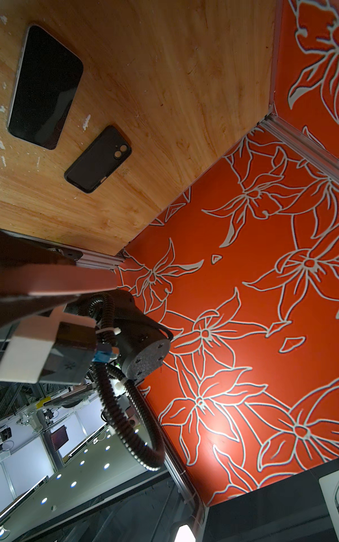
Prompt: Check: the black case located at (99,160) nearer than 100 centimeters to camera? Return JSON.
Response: {"answer": true}

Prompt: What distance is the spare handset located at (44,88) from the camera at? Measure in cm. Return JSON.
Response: {"answer_cm": 29.5}

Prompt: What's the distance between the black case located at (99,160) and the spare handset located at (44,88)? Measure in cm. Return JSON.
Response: {"answer_cm": 14.3}

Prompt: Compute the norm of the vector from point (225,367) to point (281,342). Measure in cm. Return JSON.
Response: {"answer_cm": 19.9}

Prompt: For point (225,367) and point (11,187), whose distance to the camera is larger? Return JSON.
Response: {"answer": "point (225,367)"}

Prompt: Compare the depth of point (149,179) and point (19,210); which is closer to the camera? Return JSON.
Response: {"answer": "point (19,210)"}

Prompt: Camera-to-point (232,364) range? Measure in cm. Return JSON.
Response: {"answer_cm": 67.0}

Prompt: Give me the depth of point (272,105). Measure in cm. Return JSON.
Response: {"answer_cm": 61.2}

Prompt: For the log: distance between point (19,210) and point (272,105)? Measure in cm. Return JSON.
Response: {"answer_cm": 76.3}

